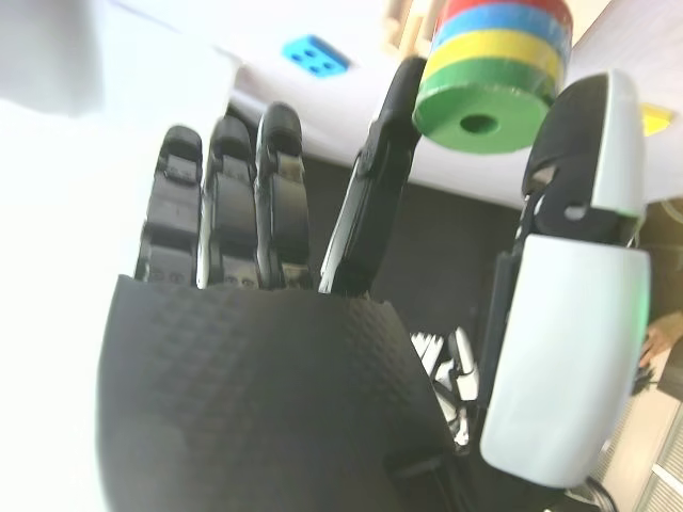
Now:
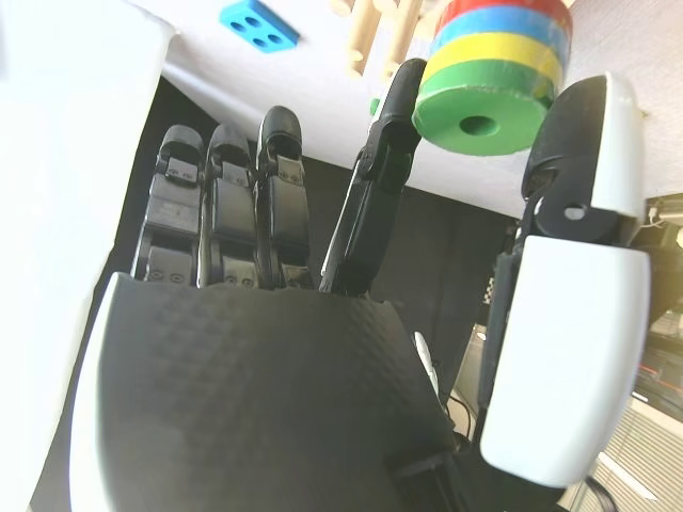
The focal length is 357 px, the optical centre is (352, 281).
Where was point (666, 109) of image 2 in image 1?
out of view
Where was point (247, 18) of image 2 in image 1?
[305, 51]
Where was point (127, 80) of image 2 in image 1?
[203, 107]
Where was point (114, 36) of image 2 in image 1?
[193, 71]
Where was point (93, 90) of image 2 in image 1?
[175, 116]
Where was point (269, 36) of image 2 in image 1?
[323, 64]
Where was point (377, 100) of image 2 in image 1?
hidden
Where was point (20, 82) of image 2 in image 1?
[118, 113]
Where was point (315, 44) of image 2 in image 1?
[364, 68]
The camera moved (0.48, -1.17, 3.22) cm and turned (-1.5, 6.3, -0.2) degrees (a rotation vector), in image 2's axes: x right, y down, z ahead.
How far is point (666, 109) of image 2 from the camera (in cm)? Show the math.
In image 1: out of view, so can't triangulate
Depth ~ 21.6 cm
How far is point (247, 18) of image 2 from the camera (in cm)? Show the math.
In image 1: (305, 51)
Lens distortion: too large to triangulate
Depth ~ 23.0 cm
